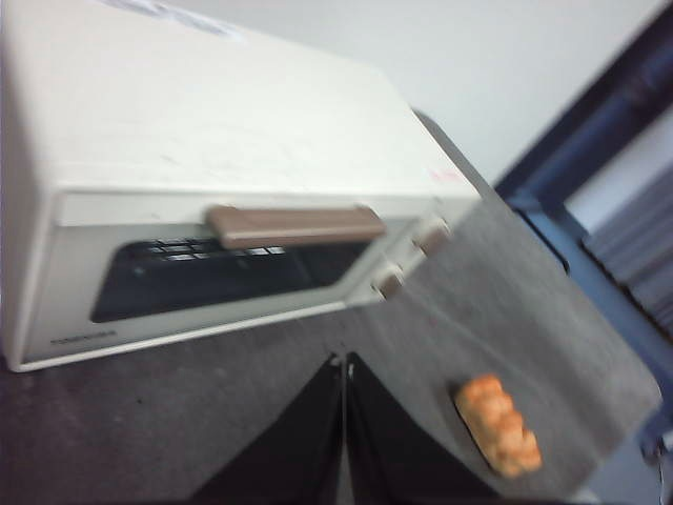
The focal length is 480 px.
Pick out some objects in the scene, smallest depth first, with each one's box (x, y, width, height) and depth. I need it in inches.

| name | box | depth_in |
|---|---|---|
| white toaster oven | [0, 0, 478, 371] | 9.9 |
| orange bread loaf | [454, 375, 88, 103] | 19.8 |

